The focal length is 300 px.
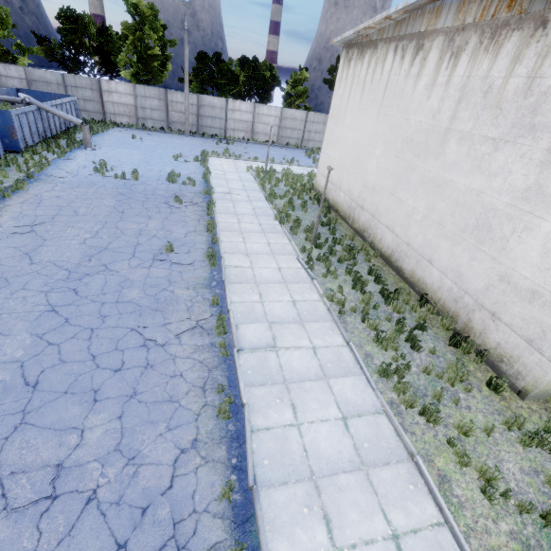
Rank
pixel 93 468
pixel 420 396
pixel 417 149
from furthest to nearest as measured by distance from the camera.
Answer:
pixel 417 149 → pixel 420 396 → pixel 93 468

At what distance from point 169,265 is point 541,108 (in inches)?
429

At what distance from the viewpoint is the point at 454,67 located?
939 cm

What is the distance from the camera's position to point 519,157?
750cm

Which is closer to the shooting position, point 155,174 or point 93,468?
point 93,468

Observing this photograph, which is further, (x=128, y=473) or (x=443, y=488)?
(x=443, y=488)

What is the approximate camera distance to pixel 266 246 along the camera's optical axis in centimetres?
1250

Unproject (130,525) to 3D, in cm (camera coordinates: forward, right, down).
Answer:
(438, -209, 361)

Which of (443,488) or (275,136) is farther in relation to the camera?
(275,136)

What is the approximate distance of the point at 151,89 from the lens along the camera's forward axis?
2933 centimetres

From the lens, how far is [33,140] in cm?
1924

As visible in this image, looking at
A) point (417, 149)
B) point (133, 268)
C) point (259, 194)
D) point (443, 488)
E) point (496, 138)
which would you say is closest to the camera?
point (443, 488)

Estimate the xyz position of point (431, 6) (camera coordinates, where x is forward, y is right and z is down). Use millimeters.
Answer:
(10344, 5344, -9229)

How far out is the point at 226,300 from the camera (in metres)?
8.95

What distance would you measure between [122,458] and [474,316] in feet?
30.4

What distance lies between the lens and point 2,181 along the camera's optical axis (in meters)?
14.0

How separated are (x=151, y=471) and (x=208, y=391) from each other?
172 cm

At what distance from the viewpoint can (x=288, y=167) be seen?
83.9 ft

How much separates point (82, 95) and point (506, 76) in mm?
33535

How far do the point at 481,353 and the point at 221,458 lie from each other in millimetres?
7537

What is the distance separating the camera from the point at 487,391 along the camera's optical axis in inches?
295

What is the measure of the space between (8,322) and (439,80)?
46.7 ft

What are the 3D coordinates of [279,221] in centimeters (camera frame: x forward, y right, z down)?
(1430, 21, -257)
